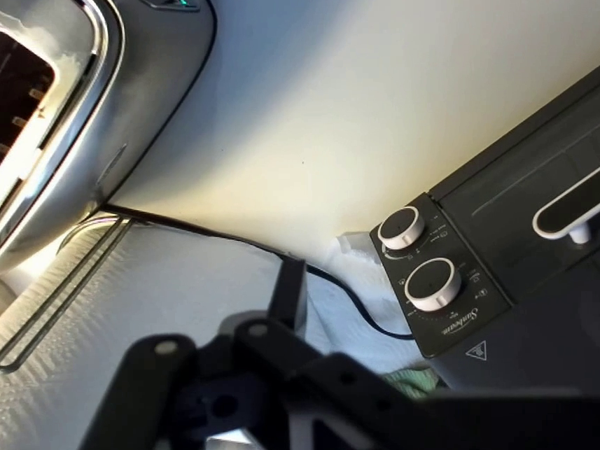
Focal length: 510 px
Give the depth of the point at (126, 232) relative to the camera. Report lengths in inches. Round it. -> About 19 inches.
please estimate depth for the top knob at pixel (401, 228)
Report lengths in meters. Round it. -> About 0.44 meters.
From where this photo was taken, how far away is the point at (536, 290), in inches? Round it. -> About 13 inches.
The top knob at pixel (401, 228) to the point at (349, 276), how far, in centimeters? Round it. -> About 12 centimeters.
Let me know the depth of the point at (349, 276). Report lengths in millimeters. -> About 536 millimeters.
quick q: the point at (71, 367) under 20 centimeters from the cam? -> No.
